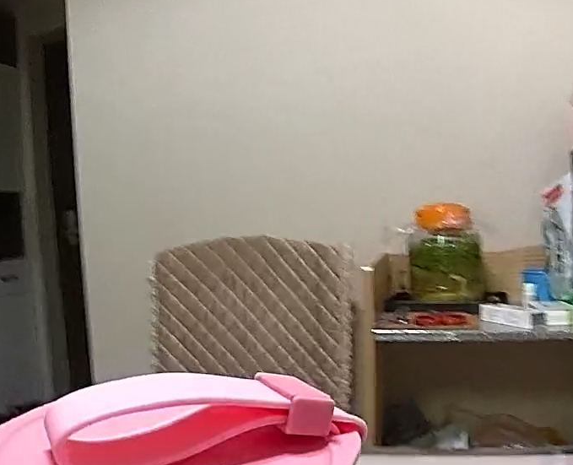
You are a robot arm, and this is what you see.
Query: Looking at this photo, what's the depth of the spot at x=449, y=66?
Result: 1.32 meters
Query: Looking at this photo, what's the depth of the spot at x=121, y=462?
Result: 0.12 meters
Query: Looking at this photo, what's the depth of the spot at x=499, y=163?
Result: 1.30 meters
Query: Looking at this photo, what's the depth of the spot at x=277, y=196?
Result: 1.42 meters
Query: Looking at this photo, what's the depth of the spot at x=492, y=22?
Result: 1.30 meters
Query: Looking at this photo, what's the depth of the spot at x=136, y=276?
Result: 1.51 meters
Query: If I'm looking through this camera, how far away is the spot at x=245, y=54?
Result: 1.44 meters
